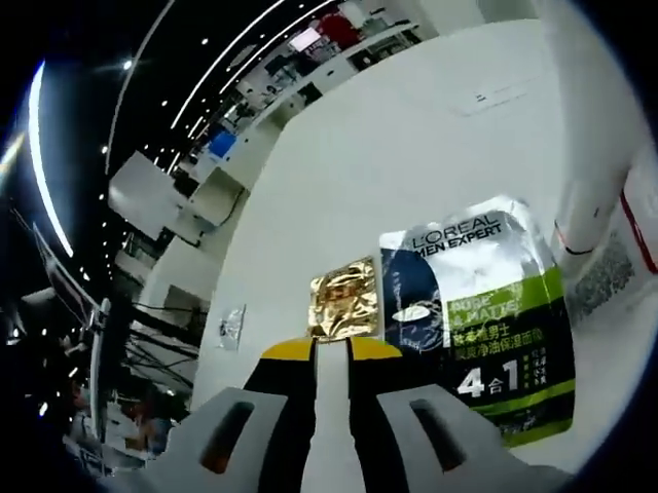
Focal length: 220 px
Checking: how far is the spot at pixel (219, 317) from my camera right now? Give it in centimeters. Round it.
28 cm.
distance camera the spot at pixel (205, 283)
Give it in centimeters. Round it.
159 cm.
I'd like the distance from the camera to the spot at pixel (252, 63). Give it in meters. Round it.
3.64 m.
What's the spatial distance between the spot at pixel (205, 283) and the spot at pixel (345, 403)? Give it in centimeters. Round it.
184 cm.
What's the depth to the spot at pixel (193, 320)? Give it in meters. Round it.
1.69 m.
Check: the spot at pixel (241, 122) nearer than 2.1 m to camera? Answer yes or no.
No.
